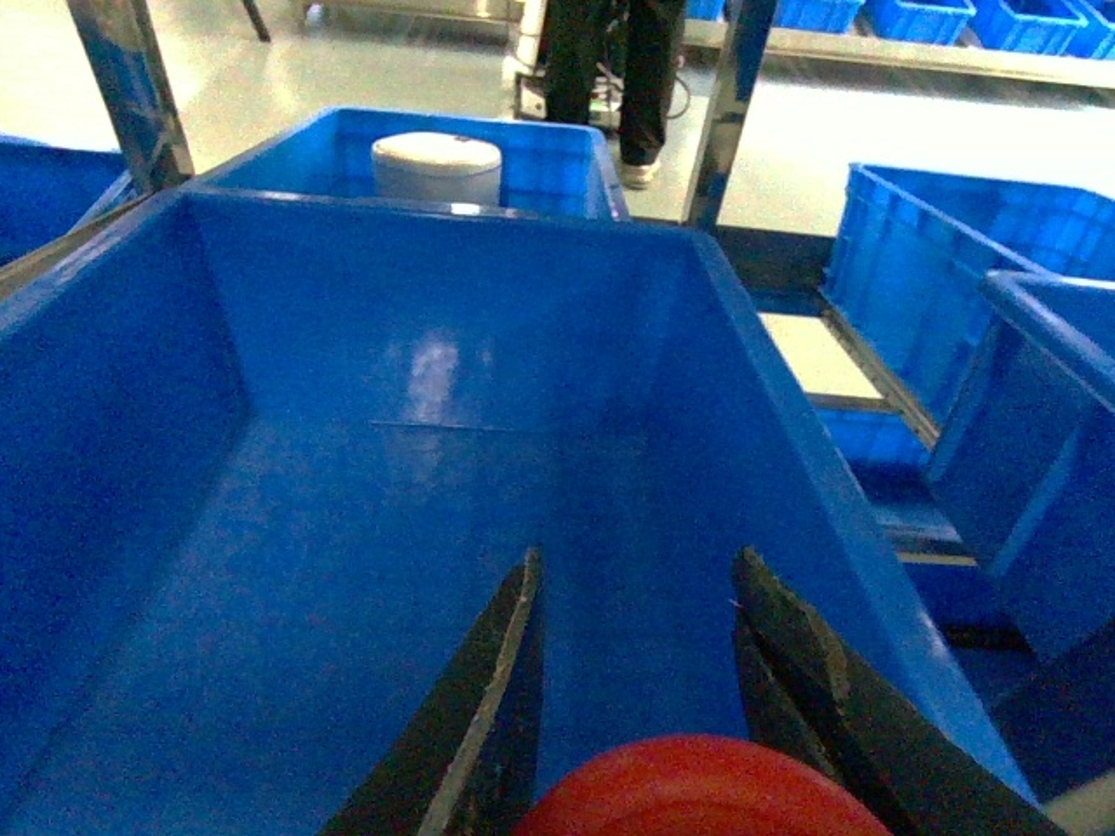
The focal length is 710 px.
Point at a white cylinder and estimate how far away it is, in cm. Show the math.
Position in the image: (438, 166)
Edge pixels: (372, 163), (501, 172)
Span in the image = √((501 − 372)² + (172 − 163)²) = 129 px
Physical span ≈ 13.8 cm
Depth = focal length × physical span ÷ span in the image = 710 × 13.8 ÷ 129 = 76.0 cm
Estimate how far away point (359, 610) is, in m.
0.406
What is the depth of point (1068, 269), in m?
0.898
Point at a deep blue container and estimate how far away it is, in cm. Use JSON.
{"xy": [438, 505], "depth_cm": 47.8}
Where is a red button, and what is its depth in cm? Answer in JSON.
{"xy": [701, 796], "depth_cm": 6.2}
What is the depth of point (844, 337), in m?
0.863
